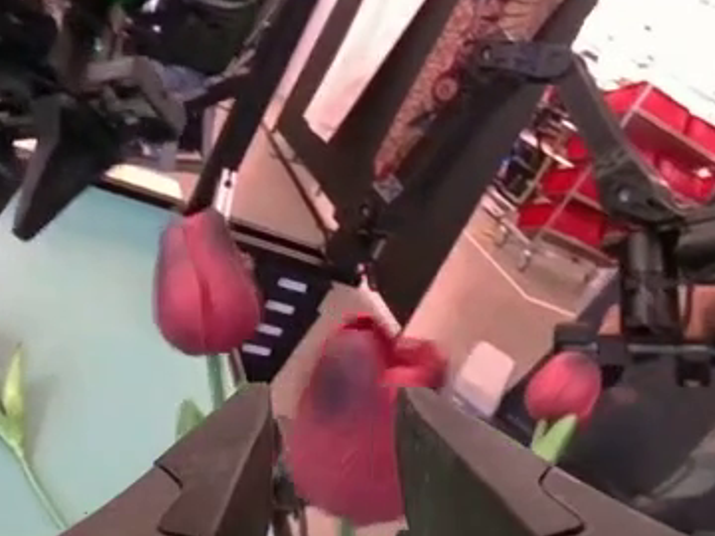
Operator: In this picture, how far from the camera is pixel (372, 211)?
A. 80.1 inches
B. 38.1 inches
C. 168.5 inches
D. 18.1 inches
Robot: B.
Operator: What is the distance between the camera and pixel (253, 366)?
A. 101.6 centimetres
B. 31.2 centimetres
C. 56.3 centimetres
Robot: A.
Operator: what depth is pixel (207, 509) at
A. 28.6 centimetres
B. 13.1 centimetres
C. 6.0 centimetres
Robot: C.
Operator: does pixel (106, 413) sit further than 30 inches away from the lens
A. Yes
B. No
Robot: B.
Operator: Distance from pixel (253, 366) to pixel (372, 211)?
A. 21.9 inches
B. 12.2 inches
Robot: B.
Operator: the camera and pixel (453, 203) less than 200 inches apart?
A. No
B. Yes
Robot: B.
